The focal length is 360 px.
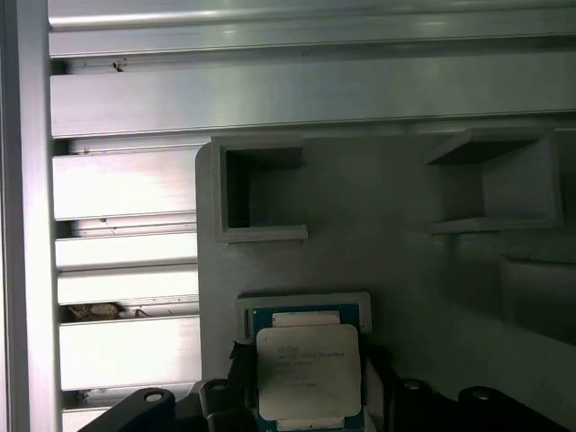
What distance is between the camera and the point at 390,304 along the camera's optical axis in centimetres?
16.4

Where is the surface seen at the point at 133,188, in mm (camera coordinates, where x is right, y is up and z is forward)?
(-73, 16, 170)

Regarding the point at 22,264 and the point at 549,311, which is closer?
the point at 549,311

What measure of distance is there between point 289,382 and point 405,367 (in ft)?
0.18

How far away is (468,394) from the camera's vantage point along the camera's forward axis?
0.343ft

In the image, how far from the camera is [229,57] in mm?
176

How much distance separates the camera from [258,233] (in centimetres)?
12.6

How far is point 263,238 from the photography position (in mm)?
127

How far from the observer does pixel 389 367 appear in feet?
0.41

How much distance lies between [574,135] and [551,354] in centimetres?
10.5

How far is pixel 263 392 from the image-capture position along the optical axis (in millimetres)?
148

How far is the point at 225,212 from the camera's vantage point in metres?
0.12

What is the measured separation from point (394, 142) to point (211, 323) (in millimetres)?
119

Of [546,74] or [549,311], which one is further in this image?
[546,74]

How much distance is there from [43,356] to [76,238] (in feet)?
0.19

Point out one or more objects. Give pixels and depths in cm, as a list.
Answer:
- cpu (310, 368): 14.9 cm

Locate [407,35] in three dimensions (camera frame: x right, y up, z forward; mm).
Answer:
(61, 93, 178)
